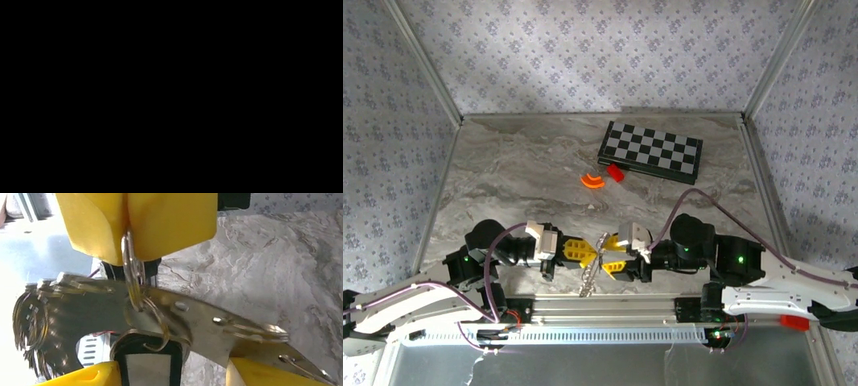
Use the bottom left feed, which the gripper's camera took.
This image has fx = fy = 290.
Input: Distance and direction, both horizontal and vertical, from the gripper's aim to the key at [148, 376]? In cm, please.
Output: 0.8 centimetres to the left, then 0.2 centimetres down
